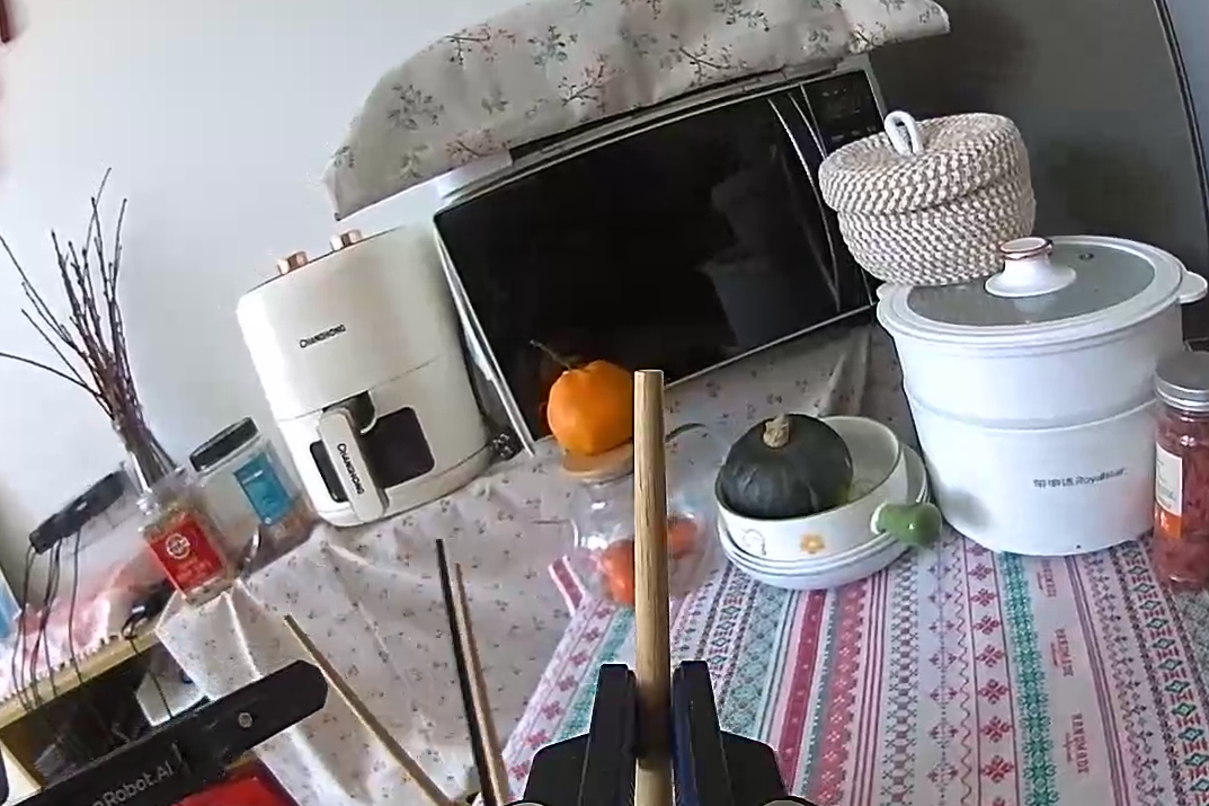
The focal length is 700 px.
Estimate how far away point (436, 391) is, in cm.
69.0
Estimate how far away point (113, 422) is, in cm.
76.2
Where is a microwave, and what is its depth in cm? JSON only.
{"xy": [674, 235], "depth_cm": 60.5}
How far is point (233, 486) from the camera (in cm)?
68.2
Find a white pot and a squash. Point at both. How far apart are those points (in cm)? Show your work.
White pot: pixel (1024, 368), depth: about 35.9 cm
Squash: pixel (793, 463), depth: about 49.2 cm
Gap across the image: about 12.7 cm
Depth gap = 49.2 - 35.9 = 13.3 cm
Total distance = sqrt(gap across the image^2 + depth gap^2) = sqrt(12.7^2 + 13.3^2) = 18.4 cm
